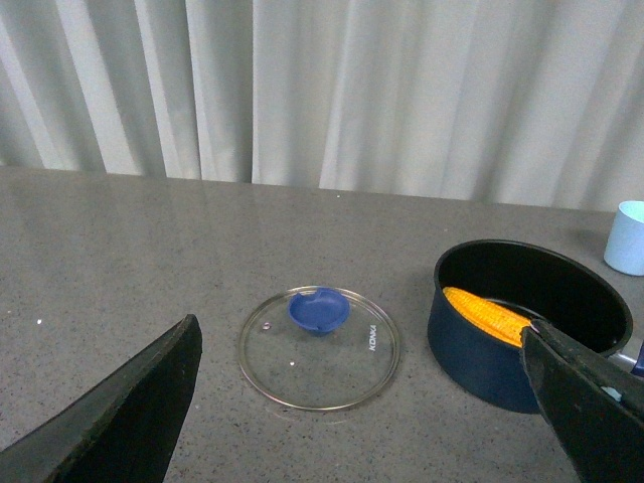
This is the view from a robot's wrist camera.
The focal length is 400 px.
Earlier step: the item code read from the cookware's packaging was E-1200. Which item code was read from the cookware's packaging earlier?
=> E-1200
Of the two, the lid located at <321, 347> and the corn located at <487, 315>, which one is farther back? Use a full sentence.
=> Checking the lid located at <321, 347> against the corn located at <487, 315>, the farther from the camera turns out to be the lid.
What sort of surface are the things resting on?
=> They are resting on a flat, grey, speckled surface.
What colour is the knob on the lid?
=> Blue
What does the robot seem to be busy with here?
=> Handling a pot with food inside
